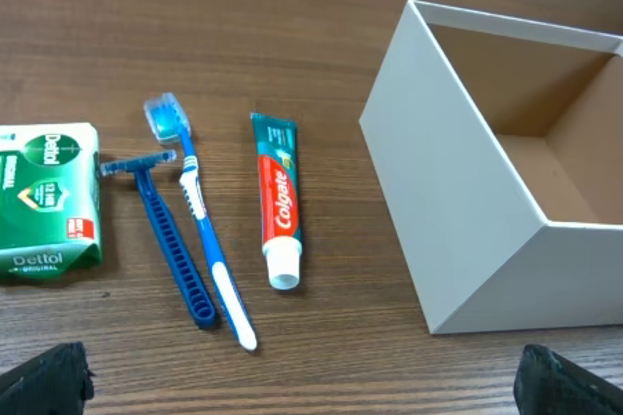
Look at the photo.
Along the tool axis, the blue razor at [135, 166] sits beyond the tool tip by 7.0 inches.
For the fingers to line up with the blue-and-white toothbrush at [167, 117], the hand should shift 3.7 inches left.
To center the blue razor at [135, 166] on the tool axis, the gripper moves 3.9 inches left and 0.9 inches down.
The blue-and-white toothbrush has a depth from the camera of 11.9 inches.
